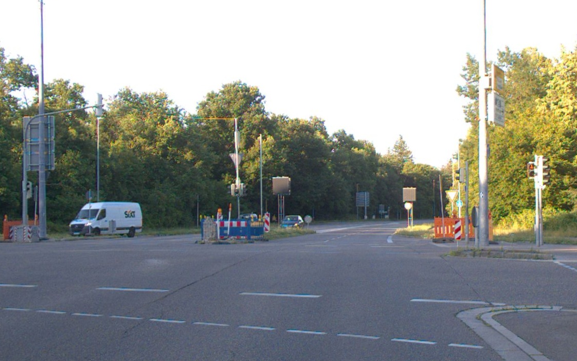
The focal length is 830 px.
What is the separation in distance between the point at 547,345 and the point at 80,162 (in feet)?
250

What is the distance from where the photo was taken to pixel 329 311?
11.8 m

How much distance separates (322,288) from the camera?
1502 centimetres

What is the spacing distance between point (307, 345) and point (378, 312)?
9.29 feet

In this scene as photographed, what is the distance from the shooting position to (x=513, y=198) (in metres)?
58.9

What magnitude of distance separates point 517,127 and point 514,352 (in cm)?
5516

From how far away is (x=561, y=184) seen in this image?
60.4 m

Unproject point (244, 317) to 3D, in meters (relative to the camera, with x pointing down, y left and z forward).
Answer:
(1.80, 0.59, 11.42)

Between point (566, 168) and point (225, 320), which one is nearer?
point (225, 320)

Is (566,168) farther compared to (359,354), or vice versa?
(566,168)

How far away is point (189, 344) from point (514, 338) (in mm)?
3690

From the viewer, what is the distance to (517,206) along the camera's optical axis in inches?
2350

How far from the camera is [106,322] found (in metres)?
11.1

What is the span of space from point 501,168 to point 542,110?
17608mm

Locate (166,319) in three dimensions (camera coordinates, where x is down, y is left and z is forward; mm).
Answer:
(1771, 1614, 11147)

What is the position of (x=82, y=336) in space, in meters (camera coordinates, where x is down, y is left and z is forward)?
(1.77, 2.44, 10.02)

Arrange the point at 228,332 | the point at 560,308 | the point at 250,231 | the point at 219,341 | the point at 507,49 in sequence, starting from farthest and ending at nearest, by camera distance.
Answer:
the point at 507,49, the point at 250,231, the point at 560,308, the point at 228,332, the point at 219,341

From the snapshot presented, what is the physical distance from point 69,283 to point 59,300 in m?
3.27

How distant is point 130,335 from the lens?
9940mm

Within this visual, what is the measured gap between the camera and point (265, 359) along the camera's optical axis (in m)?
8.29

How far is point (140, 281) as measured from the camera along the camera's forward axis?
1696 centimetres

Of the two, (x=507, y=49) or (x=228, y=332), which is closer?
(x=228, y=332)

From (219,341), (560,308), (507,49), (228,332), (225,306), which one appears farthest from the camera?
(507,49)
